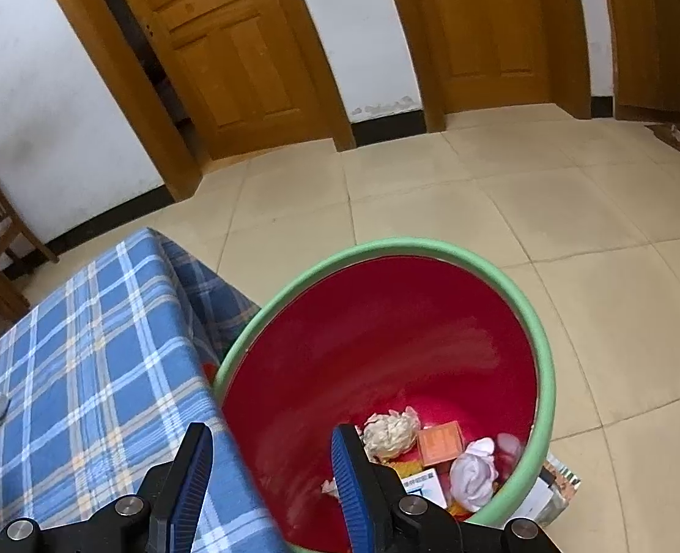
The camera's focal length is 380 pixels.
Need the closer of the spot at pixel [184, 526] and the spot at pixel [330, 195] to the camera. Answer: spot at pixel [184, 526]
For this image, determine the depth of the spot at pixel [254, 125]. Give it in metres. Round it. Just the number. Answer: 1.95
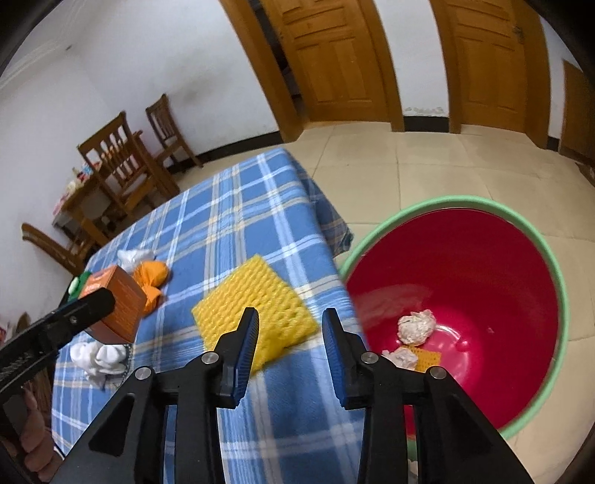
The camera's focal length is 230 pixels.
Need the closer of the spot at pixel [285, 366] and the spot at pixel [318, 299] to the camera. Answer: spot at pixel [285, 366]
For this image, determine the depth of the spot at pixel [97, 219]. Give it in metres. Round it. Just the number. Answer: 1.25
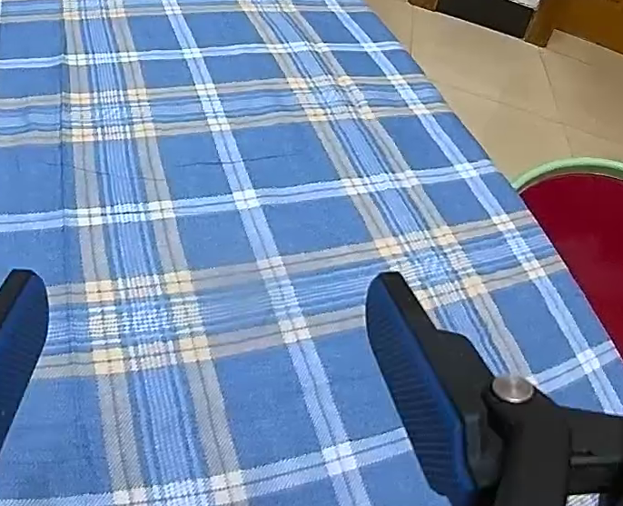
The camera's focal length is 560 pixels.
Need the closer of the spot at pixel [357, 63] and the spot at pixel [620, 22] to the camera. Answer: spot at pixel [357, 63]
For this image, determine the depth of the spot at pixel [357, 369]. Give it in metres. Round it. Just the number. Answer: 0.26
